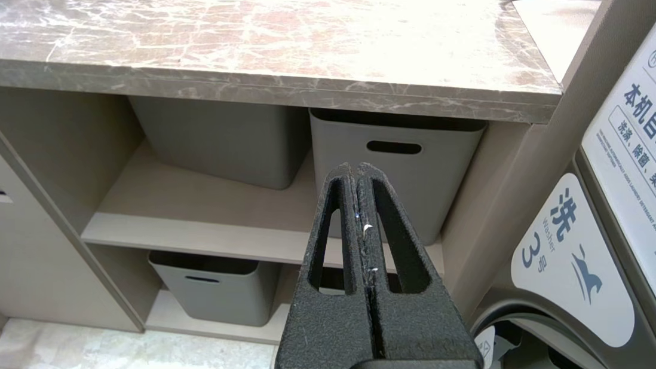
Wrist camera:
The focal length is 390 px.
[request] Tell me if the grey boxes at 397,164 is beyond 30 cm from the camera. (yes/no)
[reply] Yes.
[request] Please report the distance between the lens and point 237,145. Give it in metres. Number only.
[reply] 0.791
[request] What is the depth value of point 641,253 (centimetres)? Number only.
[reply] 25.4
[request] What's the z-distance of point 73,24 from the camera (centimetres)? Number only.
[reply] 48.4
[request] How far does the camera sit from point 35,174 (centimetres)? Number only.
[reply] 64.7
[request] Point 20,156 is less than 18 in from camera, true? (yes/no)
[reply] No.
